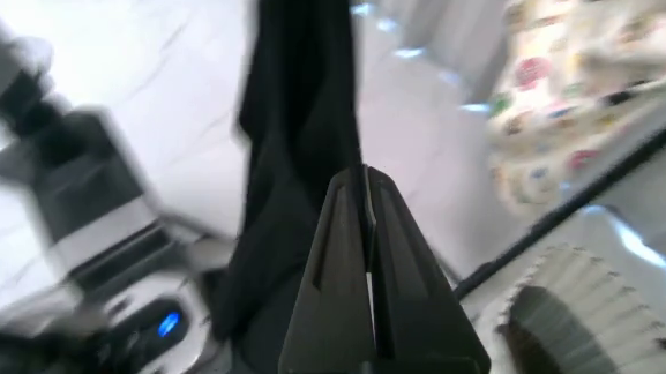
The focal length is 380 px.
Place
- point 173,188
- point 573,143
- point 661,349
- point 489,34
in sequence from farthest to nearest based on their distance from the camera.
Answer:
point 489,34, point 173,188, point 661,349, point 573,143

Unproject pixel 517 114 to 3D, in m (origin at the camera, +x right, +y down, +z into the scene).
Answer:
(0.281, -0.110, 0.578)

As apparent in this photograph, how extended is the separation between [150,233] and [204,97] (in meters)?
0.943

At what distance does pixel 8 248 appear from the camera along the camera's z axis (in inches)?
38.98

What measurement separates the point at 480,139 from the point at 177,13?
1368mm

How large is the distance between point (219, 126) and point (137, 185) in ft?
2.512

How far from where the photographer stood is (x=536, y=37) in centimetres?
60.6

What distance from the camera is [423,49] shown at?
1.689 metres

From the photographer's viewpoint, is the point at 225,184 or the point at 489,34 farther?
the point at 489,34

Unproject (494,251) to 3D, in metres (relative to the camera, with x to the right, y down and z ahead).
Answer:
(0.510, 0.203, 1.199)

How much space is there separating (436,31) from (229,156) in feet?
3.385

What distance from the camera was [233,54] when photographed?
1.510 m

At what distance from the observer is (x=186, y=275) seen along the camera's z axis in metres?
0.514

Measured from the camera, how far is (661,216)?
120.9 cm

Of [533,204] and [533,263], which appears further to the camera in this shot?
[533,263]

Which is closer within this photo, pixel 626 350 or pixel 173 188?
pixel 626 350

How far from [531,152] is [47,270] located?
1149 millimetres

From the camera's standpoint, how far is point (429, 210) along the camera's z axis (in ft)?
4.101

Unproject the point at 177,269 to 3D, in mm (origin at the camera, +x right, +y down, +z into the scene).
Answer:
(-219, 116, 524)

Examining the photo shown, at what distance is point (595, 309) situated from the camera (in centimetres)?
75.7

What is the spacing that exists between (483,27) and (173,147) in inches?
47.36

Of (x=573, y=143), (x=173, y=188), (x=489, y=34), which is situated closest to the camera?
(x=573, y=143)

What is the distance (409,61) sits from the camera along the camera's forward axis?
1.636 meters
